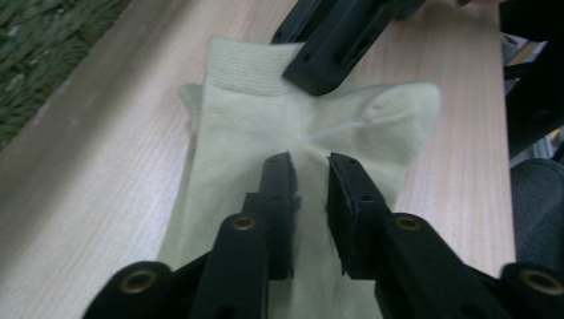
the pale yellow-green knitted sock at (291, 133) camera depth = 10.2 centimeters
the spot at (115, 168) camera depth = 10.5 centimeters
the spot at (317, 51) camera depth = 10.2 centimeters
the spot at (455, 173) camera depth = 13.6 centimeters
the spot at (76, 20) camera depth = 11.0 centimeters
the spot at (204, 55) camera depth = 13.2 centimeters
